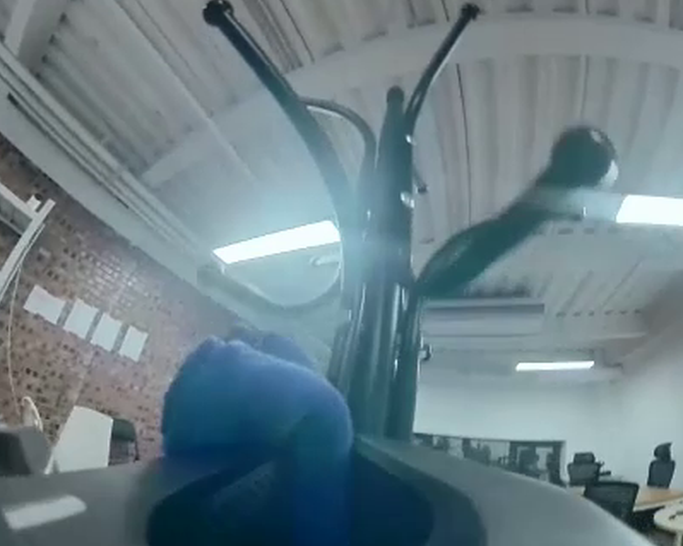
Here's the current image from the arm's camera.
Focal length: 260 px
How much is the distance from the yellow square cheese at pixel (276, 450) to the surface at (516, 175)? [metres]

Yellow square cheese not found.

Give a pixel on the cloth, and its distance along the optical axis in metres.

(259, 439), 0.07 m

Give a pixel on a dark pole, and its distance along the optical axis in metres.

(380, 334), 0.13 m

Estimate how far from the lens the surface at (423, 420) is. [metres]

4.22

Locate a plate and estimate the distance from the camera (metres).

Not visible.

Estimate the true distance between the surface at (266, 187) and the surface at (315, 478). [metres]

2.33

